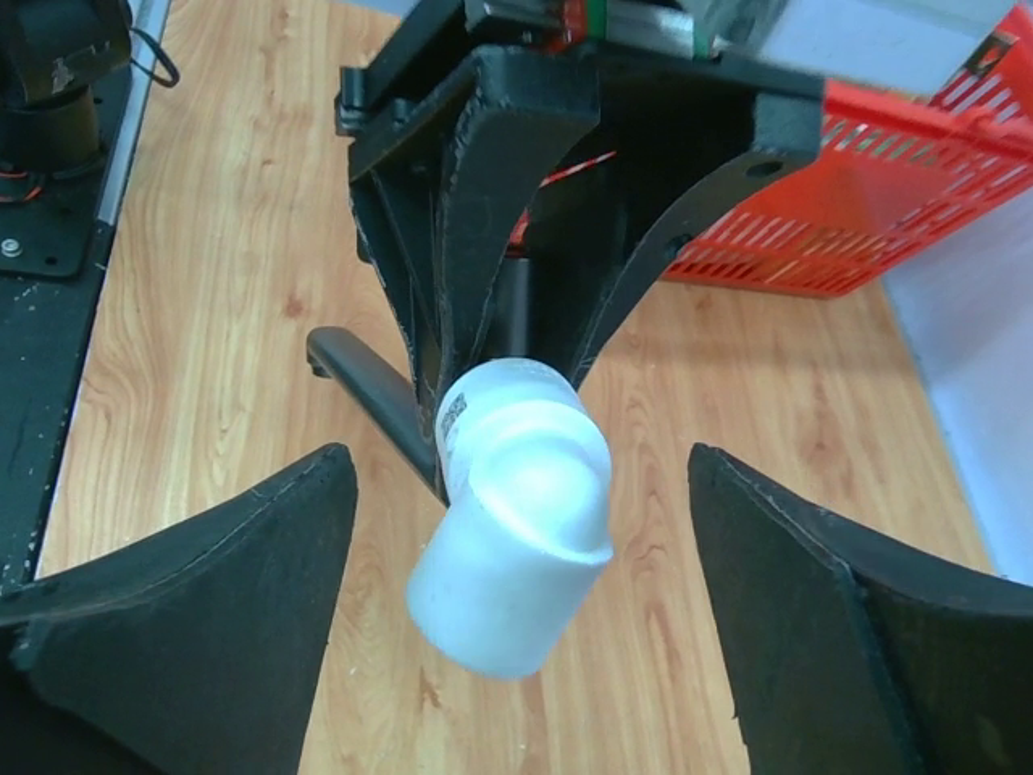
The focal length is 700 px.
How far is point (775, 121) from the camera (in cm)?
13.6
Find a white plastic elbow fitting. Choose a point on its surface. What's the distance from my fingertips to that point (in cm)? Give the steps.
Where the fingertips would meet: pixel (501, 467), depth ≈ 14.9 cm
White plastic elbow fitting: pixel (514, 561), depth ≈ 12.6 cm
Ahead = object depth - fingertip depth = 12.6 - 14.9 = -2.3 cm
Right of the fingertips ≈ 0.3 cm
Down from the fingertips ≈ 1.4 cm
Straight-line distance = sqrt(ahead^2 + right^2 + down^2) = sqrt((-2.3)^2 + 0.3^2 + 1.4^2) = 2.7 cm
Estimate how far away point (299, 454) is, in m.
0.427
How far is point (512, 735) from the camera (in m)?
0.395
